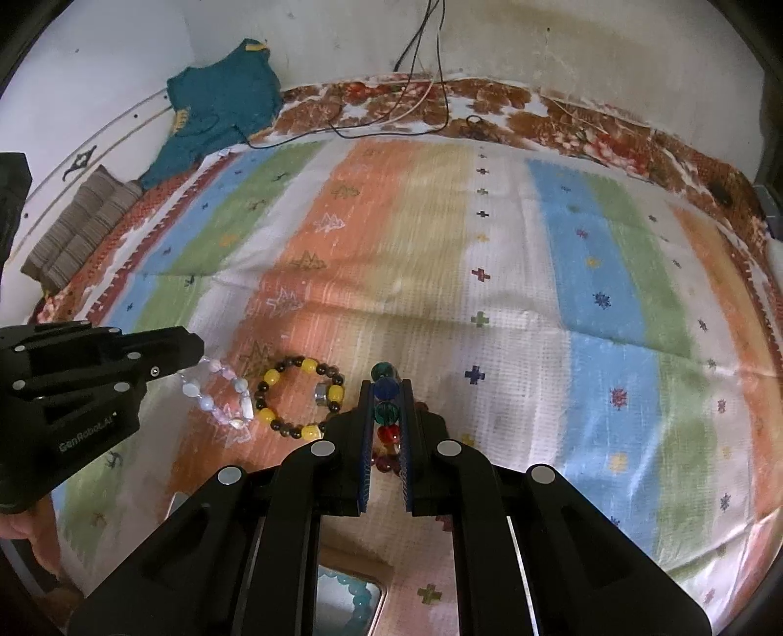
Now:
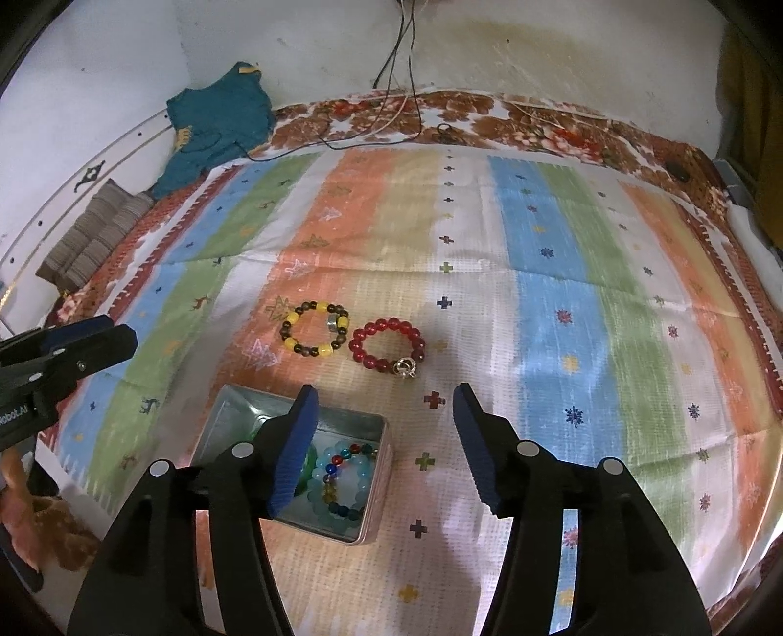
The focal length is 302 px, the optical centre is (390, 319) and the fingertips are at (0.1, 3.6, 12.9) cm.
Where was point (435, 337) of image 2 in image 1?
[459, 429]
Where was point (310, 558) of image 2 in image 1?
out of view
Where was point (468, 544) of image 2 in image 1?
out of view
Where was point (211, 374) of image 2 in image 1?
[172, 445]
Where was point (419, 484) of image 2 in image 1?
[419, 617]
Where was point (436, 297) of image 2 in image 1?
[464, 366]
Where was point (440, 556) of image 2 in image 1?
out of view
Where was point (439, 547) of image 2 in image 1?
out of view
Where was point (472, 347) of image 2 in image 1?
[505, 444]
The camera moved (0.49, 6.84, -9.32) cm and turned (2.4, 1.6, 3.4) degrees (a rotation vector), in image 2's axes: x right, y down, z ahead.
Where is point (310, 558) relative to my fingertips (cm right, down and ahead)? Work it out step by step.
Match in image 1: out of view, so can't triangulate
Depth by eye ≈ 17.4 cm
Right of the camera ≈ -6.2 cm
Down from the camera ≈ 18.6 cm
From the fingertips = (right, down, depth) − fingertips = (-6.2, 18.6, 17.4) − (0.1, 3.6, 12.9) = (-6.3, 15.0, 4.5) cm
Between the fingers? no
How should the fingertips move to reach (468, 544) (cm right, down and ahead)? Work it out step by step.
Match in image 1: out of view, so can't triangulate
Depth by eye ≈ 17.3 cm
Right of the camera ≈ 5.8 cm
Down from the camera ≈ 16.7 cm
From the fingertips = (right, down, depth) − fingertips = (5.8, 16.7, 17.3) − (0.1, 3.6, 12.9) = (5.7, 13.1, 4.4) cm
Between the fingers? no
